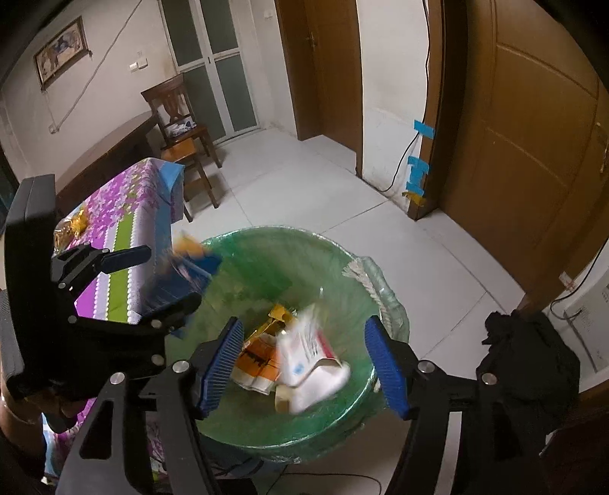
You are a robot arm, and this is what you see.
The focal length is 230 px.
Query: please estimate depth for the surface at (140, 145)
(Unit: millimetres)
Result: 1560 mm
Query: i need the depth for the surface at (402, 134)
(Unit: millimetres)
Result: 1002 mm
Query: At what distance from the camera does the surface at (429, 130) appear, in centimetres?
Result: 83.6 cm
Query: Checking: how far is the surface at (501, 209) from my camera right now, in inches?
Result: 33.7 in
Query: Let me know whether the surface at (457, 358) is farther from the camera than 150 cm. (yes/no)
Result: no
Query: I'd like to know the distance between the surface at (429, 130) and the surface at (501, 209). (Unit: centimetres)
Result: 54.3 cm
